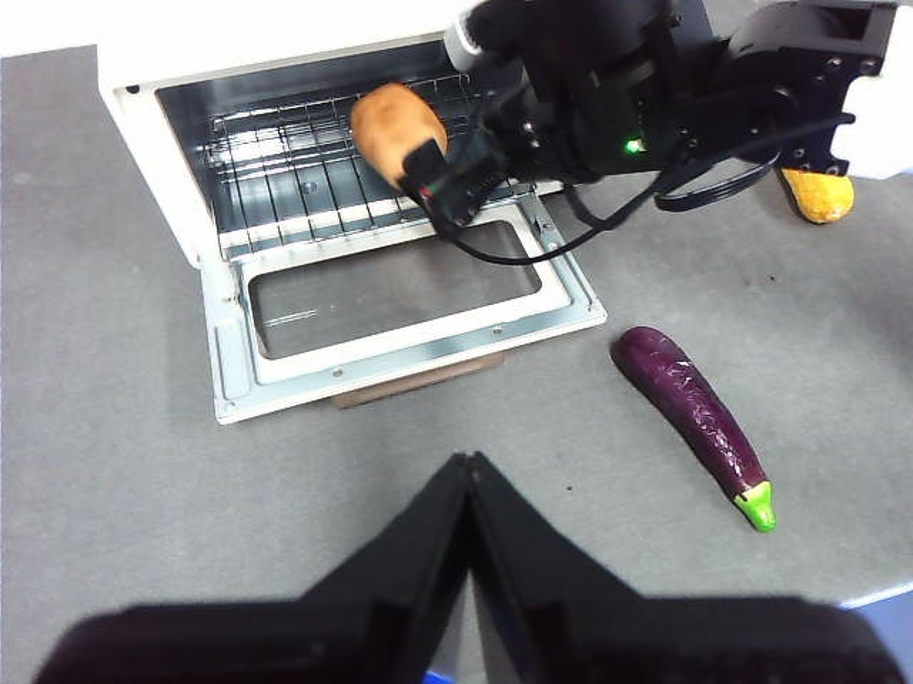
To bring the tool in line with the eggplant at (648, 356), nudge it right.
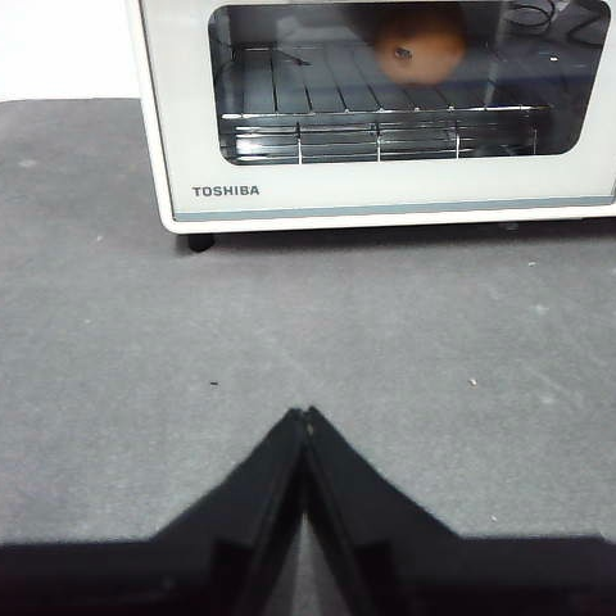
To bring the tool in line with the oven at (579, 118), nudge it right.
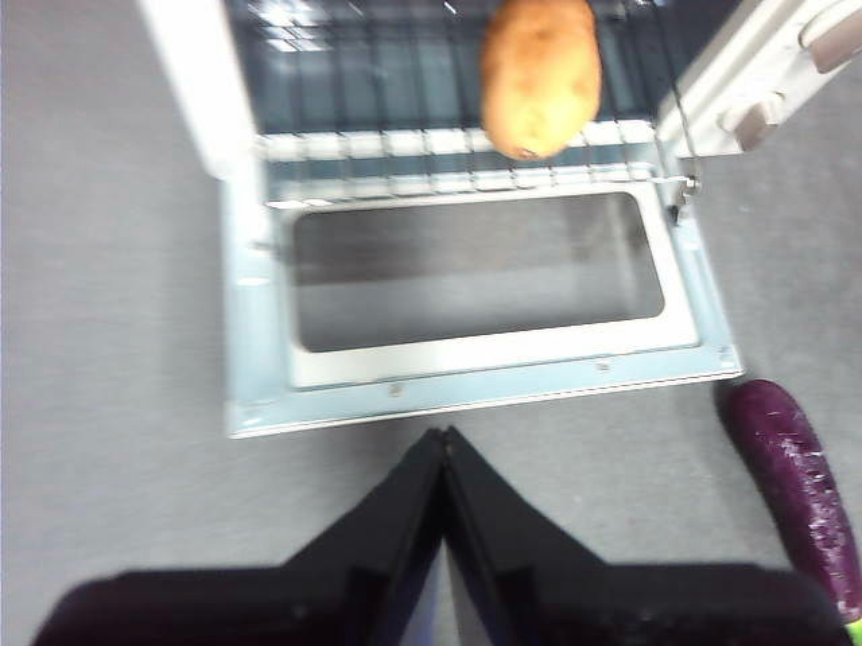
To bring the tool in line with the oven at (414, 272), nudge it left.
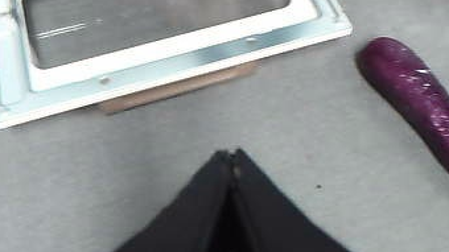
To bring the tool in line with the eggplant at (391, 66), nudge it right.
